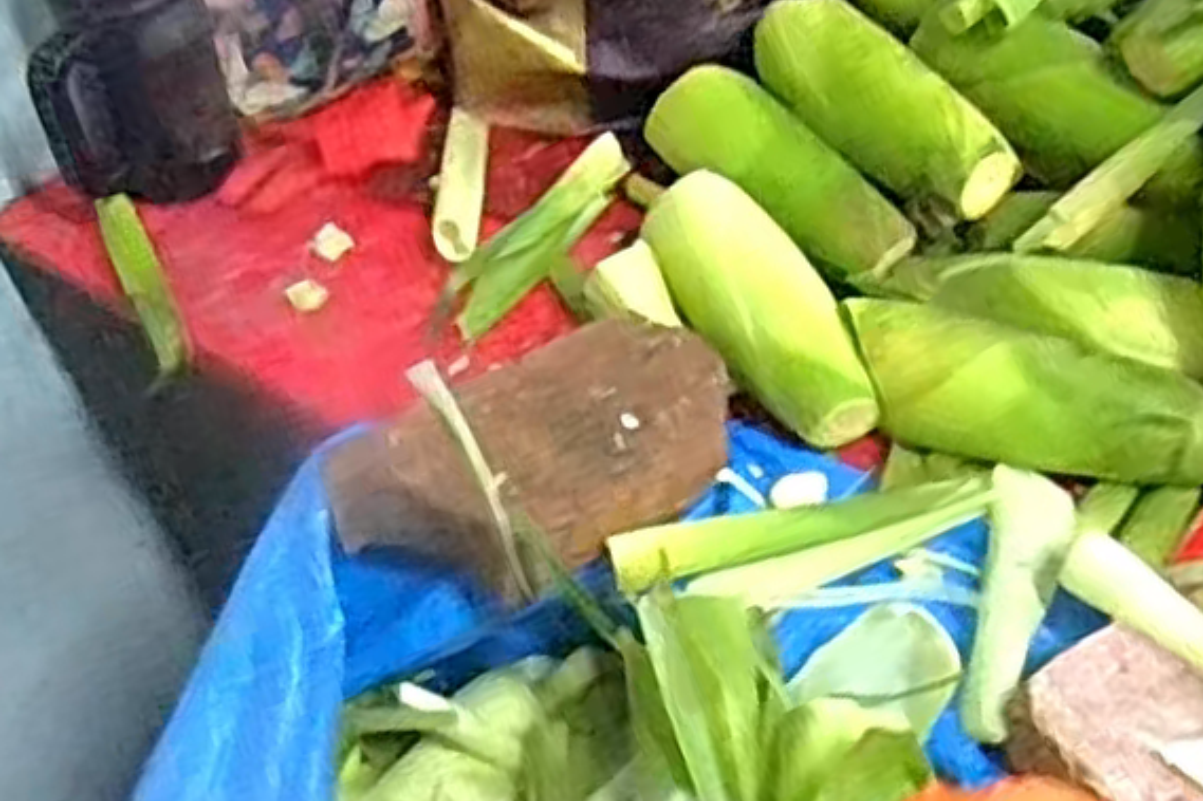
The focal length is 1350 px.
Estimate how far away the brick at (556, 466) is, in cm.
70.0
